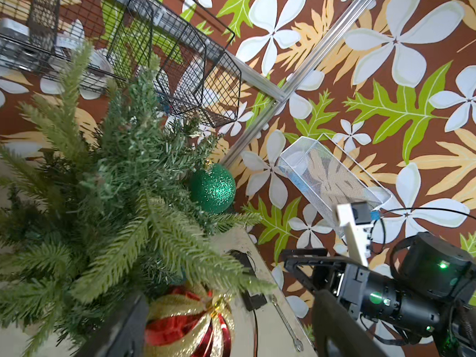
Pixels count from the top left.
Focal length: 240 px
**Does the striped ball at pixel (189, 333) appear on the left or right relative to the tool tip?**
Left

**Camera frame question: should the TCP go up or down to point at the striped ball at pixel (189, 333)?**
Down

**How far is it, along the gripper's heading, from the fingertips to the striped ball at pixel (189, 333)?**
4.4 cm

